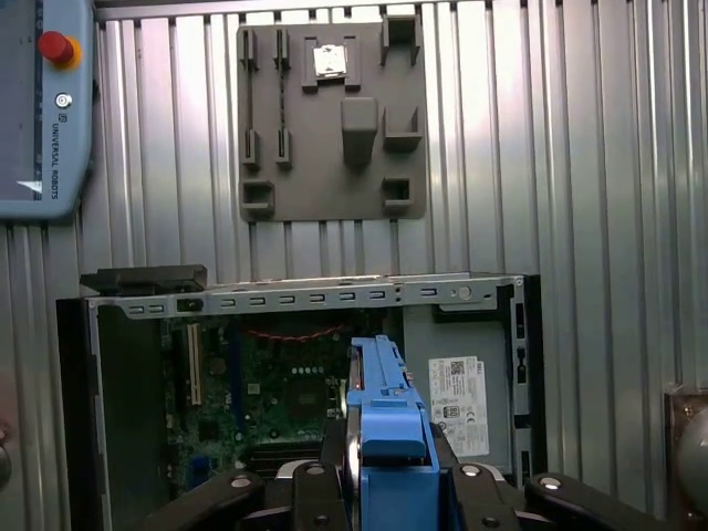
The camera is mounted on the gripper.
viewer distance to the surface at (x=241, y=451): 479 mm.
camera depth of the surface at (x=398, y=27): 460 mm.
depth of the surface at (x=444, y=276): 478 mm.
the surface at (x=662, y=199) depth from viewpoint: 495 mm.
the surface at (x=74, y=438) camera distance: 324 mm.
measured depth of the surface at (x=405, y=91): 487 mm.
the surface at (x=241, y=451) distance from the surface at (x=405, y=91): 439 mm.
